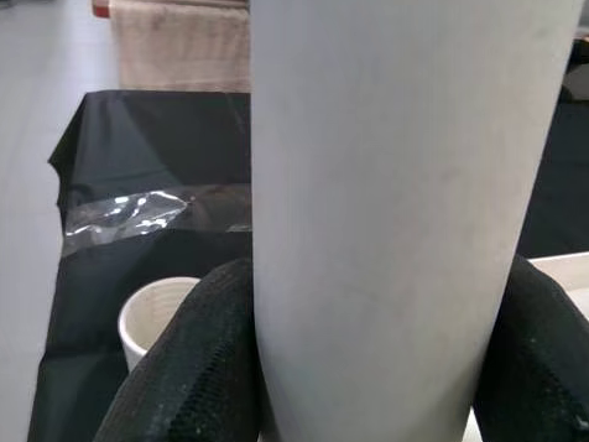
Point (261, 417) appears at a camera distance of 79 mm.
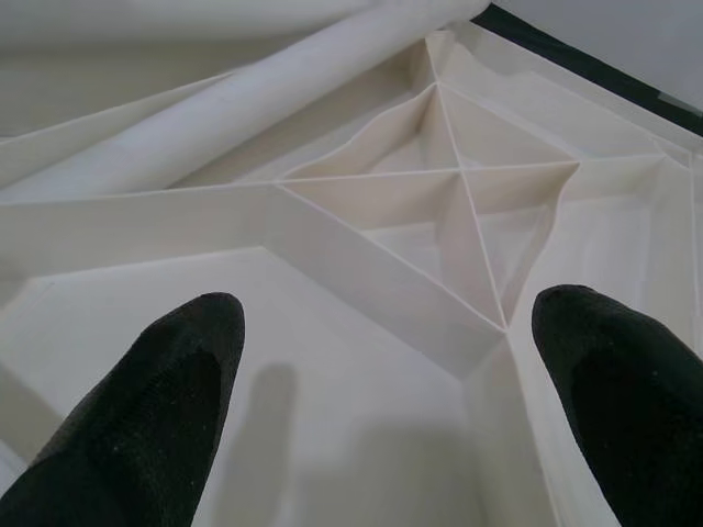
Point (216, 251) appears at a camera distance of 187 mm.
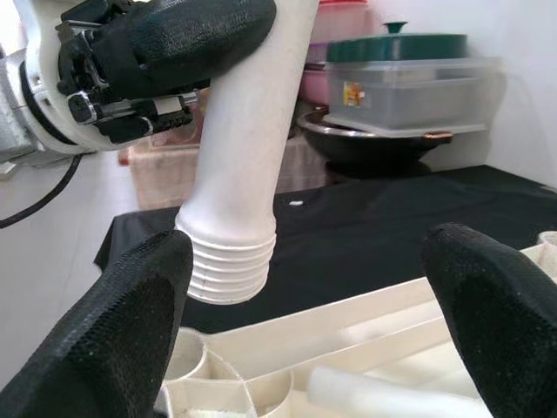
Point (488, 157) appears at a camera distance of 768 mm.
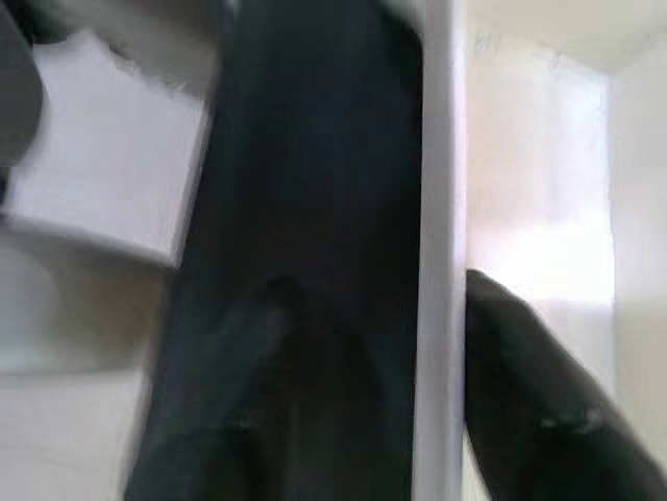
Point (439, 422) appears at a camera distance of 75 mm.
